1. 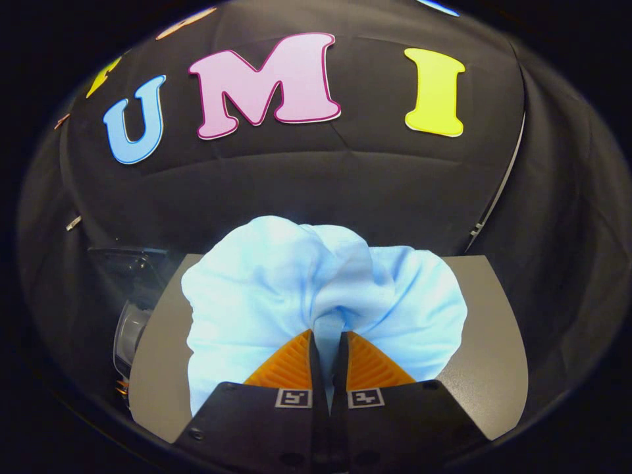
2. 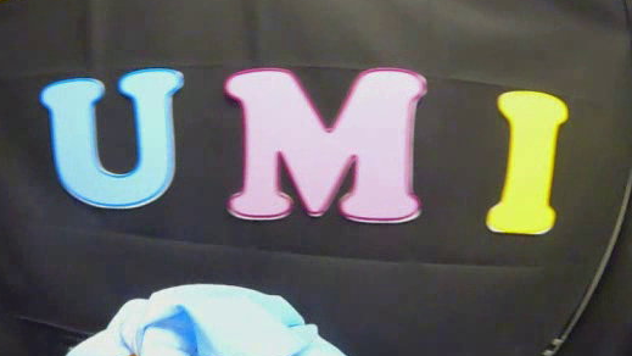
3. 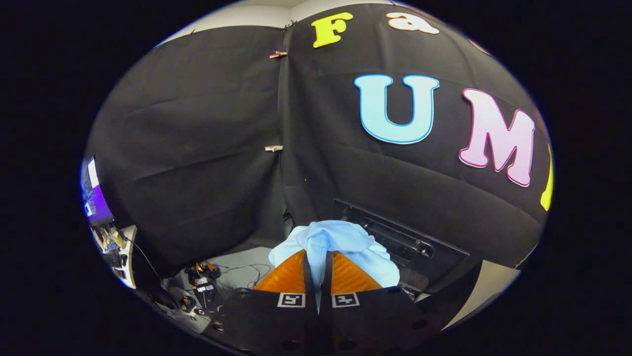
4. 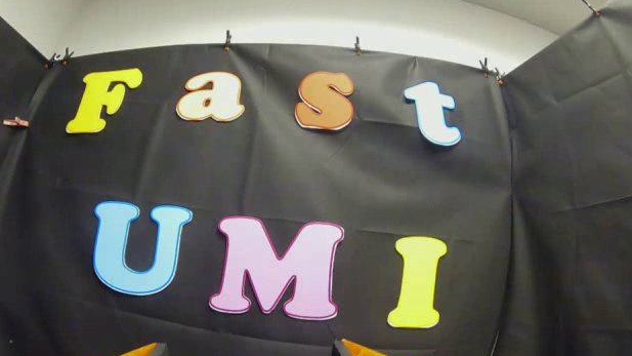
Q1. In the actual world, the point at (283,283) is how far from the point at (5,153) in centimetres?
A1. 120.5

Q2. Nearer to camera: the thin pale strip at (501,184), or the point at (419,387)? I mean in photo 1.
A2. point at (419,387)

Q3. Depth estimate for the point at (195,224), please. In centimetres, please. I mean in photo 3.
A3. 71.0

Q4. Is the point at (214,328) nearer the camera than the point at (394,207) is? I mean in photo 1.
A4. yes

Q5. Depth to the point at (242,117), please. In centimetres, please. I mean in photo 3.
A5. 72.3

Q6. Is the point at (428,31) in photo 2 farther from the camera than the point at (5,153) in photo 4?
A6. no

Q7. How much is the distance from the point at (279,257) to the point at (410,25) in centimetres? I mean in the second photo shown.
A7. 54.8

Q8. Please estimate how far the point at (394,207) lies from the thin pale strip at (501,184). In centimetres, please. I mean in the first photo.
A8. 34.8

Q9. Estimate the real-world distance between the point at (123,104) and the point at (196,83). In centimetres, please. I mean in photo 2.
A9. 16.0

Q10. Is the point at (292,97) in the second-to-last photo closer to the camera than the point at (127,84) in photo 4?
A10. yes

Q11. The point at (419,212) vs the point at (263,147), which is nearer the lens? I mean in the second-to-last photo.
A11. point at (419,212)

